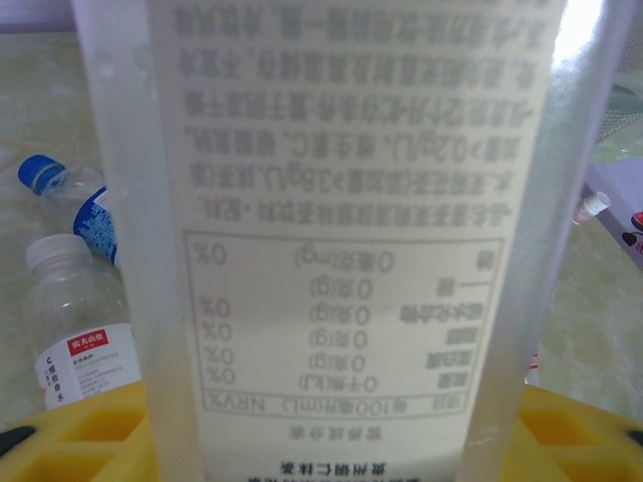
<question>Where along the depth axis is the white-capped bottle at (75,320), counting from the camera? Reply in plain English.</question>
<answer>Roughly 307 millimetres from the viewpoint.</answer>
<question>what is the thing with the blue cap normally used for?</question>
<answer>it's normally used for holding a drink such as water.</answer>
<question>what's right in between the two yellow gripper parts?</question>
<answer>a clear bottle with a printed label</answer>
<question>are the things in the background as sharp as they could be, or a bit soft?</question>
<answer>a bit soft</answer>
